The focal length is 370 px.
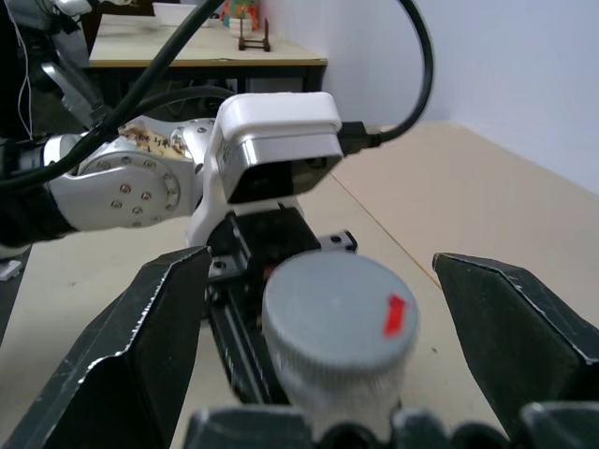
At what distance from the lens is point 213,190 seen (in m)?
0.167

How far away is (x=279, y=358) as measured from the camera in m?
0.102

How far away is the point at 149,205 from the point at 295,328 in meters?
0.151

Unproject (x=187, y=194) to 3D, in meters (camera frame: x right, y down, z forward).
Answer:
(-0.065, -0.018, 0.223)

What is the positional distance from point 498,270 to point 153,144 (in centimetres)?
18.9

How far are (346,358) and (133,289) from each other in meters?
0.055

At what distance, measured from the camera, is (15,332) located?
1.022 ft

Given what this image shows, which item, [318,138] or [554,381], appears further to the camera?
[318,138]

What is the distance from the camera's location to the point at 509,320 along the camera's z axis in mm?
72

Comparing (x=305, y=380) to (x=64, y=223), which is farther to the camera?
(x=64, y=223)

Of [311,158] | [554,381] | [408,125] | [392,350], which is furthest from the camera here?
[408,125]

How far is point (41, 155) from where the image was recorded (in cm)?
20.1

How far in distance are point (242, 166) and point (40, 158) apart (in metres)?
0.142

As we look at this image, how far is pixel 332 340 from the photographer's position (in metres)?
0.097

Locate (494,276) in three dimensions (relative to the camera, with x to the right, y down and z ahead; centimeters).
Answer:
(4.2, 1.1, 7.7)

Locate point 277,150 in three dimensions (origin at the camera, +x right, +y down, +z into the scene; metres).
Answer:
(-0.006, -0.026, 0.130)

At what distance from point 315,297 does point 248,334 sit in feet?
0.159

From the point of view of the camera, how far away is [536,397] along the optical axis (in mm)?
66

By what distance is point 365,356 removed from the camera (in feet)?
0.313

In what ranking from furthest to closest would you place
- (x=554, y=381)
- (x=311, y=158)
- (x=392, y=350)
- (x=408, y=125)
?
(x=408, y=125) → (x=311, y=158) → (x=392, y=350) → (x=554, y=381)

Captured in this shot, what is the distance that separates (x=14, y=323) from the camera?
31.9cm

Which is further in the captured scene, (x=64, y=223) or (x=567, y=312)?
(x=64, y=223)
